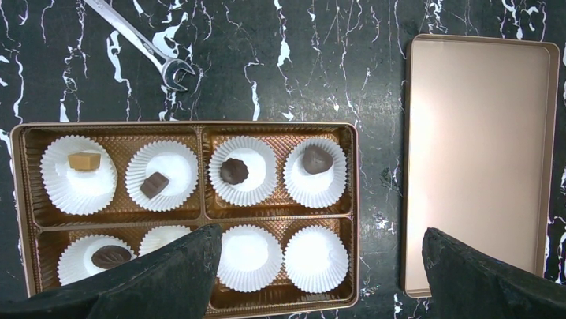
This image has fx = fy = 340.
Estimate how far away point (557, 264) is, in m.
0.48
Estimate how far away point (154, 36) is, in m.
0.36
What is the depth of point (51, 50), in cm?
34.5
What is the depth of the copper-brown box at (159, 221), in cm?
32.2
